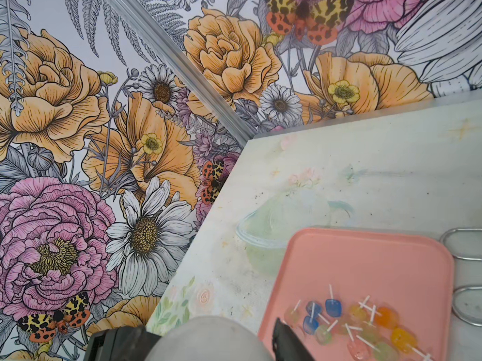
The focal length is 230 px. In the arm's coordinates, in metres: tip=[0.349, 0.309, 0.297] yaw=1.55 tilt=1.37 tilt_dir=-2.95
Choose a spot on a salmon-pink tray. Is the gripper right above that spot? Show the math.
Salmon-pink tray: at (397, 268)
Going straight down, the gripper lands at: (219, 336)
Offset right in the picture: about 0.055 m
Offset up in the picture: about 0.134 m
Picture right, in the arm's axes = (cos(yaw), sin(yaw)) = (cos(1.55), sin(1.55)) = (0.021, 1.000)
Picture up, in the arm's axes = (-sin(yaw), cos(yaw)) = (-1.000, 0.021)
Move = offset right * picture right + offset up * picture up = 0.055 * (0.021, 1.000) + 0.134 * (-1.000, 0.021) = (-0.133, 0.058) m
Target = tip + move = (0.349, 0.309) + (-0.133, 0.058) = (0.216, 0.367) m
Distance to move = sqrt((-0.133)^2 + 0.058^2) = 0.145 m
Lined up (within 0.02 m)? 0.145 >= 0.02, so no
